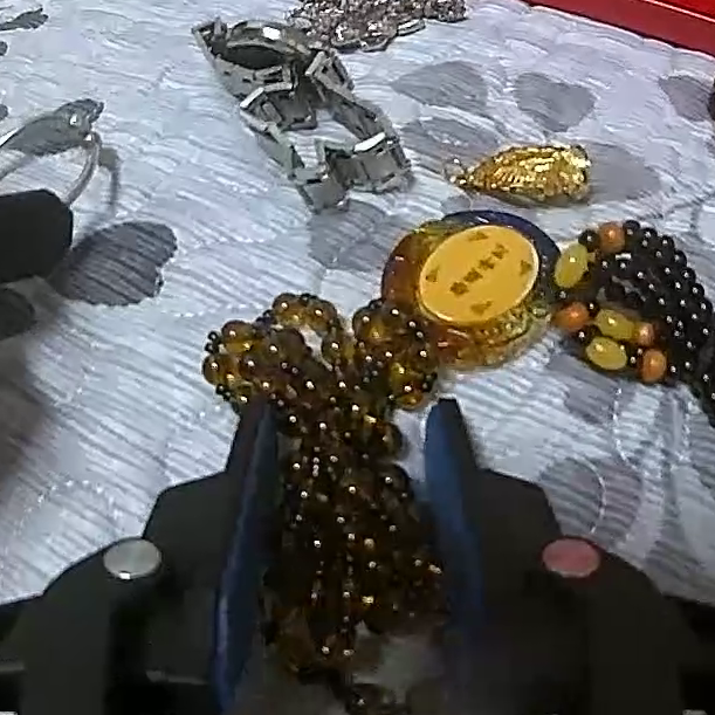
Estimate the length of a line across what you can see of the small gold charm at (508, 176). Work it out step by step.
Actual size ≈ 3.2 cm
Opposite edges: (452, 176), (591, 176)
Size in pixels = 591 - 452 = 139 px
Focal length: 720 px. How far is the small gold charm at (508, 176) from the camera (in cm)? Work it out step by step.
Depth = focal length * actual size / size in pixels = 720 * 3.2 / 139 = 16.6 cm
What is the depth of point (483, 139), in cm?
17.2
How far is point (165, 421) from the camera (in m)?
0.129
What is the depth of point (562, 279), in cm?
12.3
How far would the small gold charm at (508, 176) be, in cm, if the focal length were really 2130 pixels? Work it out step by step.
Depth = focal length * actual size / size in pixels = 2130 * 3.2 / 139 = 49.0 cm
